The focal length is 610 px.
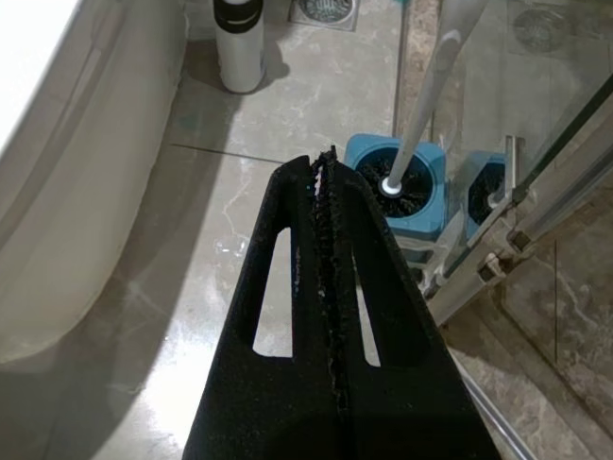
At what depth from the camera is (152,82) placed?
71.7 cm

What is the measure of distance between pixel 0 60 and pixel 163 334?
40.7 centimetres

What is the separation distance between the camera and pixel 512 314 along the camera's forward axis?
2.313 feet

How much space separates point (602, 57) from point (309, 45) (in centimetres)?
57.7

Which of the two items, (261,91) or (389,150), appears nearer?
(389,150)

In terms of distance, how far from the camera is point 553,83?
0.388 meters

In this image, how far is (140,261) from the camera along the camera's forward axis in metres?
0.720

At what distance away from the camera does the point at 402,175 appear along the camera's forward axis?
0.588 metres

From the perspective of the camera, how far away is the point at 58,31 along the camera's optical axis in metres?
0.365

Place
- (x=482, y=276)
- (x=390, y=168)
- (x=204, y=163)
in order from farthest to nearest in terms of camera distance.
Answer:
(x=204, y=163) > (x=390, y=168) > (x=482, y=276)

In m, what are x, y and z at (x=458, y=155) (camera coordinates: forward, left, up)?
(0.555, -0.134, 0.067)

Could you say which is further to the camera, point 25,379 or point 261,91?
point 261,91

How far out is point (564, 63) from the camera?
0.373 meters

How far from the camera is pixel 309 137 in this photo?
0.805 m

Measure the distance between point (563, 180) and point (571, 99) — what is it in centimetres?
4.7

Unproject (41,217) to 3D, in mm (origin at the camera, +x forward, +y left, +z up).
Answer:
(510, 231, 10)

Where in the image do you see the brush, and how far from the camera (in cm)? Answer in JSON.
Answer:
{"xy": [445, 47], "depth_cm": 42.2}

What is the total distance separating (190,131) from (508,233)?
0.485 m
